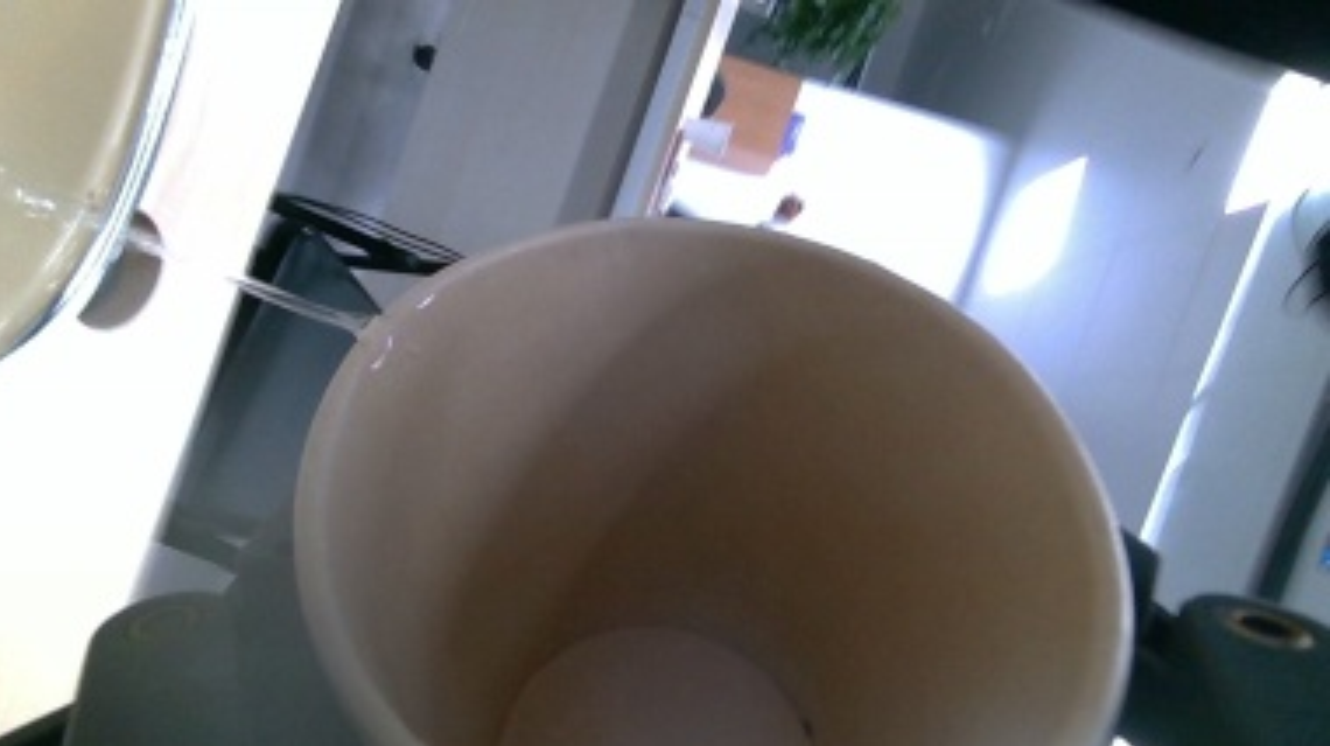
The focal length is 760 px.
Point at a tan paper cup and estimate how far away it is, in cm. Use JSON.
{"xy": [694, 415], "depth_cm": 11.5}
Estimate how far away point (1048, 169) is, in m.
2.49
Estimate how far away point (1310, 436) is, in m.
2.27
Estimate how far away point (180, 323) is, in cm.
33.8
